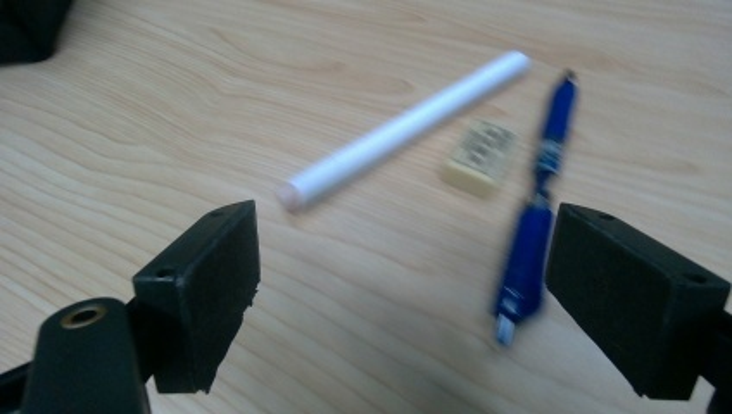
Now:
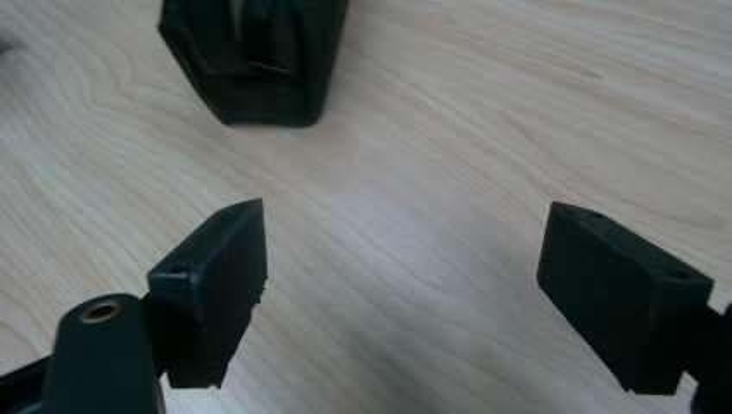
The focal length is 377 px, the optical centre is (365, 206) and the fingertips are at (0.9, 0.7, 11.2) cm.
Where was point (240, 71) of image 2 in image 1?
out of view
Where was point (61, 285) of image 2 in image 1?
out of view
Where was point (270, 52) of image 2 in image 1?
out of view
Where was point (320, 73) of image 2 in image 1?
[33, 11]
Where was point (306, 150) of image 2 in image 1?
[41, 78]
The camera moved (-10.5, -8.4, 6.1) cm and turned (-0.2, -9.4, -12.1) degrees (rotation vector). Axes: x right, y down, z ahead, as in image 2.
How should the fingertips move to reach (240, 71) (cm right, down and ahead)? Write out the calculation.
In image 1: out of view, so can't triangulate
Depth by eye ≈ 16.2 cm
Right of the camera = (x - centre x) · depth / focal length = (240 - 365) · 16.2 / 377 = -5.4 cm
Down from the camera = (y - centre y) · depth / focal length = (71 - 206) · 16.2 / 377 = -5.8 cm
Offset = (right, down, depth) - fingertips = (-5.4, -5.8, 16.2) - (0.9, 0.7, 11.2) = (-6.3, -6.5, 5.0) cm
Between the fingers? no
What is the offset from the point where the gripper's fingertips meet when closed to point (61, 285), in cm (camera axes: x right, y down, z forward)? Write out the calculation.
In image 1: out of view, so can't triangulate
Depth by eye ≈ 15.4 cm
Right of the camera ≈ -12.6 cm
Down from the camera ≈ 3.3 cm
Offset = (right, down, depth) - fingertips = (-12.6, 3.3, 15.4) - (0.9, 0.7, 11.2) = (-13.5, 2.6, 4.2) cm
Between the fingers? no
